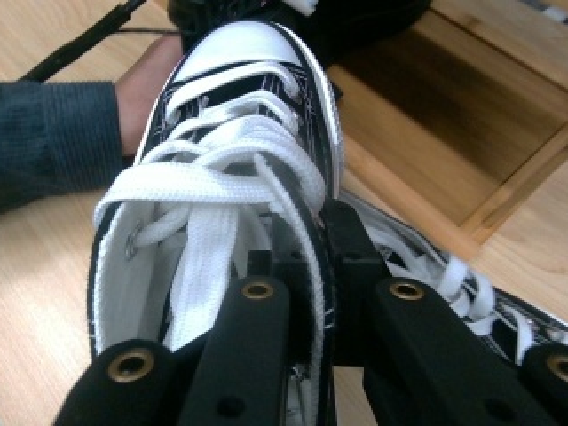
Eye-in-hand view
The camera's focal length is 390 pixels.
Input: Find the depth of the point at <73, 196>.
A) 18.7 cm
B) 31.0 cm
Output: B
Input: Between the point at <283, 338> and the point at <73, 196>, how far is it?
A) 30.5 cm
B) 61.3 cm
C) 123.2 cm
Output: A
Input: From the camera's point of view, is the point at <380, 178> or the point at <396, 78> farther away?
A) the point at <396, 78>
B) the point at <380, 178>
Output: A
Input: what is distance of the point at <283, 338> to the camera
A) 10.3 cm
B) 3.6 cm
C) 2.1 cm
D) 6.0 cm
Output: D
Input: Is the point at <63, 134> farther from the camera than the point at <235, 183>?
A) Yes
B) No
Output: A
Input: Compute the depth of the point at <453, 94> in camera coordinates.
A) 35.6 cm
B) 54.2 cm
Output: A
